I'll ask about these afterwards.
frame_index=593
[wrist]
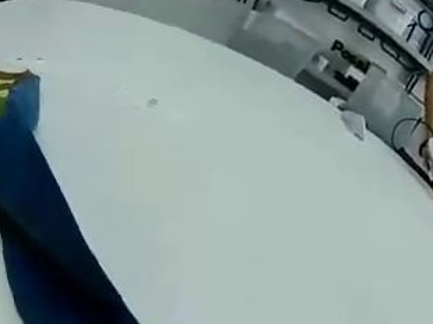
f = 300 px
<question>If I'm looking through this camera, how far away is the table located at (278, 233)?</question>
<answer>about 28.4 centimetres</answer>
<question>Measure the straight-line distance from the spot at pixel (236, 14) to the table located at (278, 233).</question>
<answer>about 240.2 centimetres</answer>
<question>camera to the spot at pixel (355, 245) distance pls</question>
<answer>about 33.7 centimetres</answer>
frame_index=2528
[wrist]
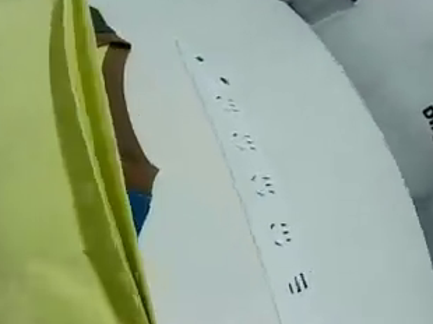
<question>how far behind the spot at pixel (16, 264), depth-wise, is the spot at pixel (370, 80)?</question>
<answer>about 202.7 centimetres</answer>
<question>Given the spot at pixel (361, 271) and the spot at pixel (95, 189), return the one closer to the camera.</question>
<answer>the spot at pixel (95, 189)</answer>
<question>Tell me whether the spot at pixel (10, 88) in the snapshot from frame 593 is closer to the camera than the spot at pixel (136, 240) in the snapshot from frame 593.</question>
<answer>no</answer>
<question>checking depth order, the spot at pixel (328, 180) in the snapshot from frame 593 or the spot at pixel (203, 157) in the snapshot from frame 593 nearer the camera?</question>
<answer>the spot at pixel (203, 157) in the snapshot from frame 593</answer>
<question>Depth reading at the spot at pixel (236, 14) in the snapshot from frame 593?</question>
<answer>about 228.4 centimetres</answer>
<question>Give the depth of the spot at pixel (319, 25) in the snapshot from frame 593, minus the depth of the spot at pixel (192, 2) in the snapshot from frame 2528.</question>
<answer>182.6 centimetres</answer>
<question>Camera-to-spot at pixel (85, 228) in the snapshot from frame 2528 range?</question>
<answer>about 12.4 centimetres</answer>
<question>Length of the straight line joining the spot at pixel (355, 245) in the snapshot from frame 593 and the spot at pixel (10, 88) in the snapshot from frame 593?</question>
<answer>about 46.7 centimetres</answer>
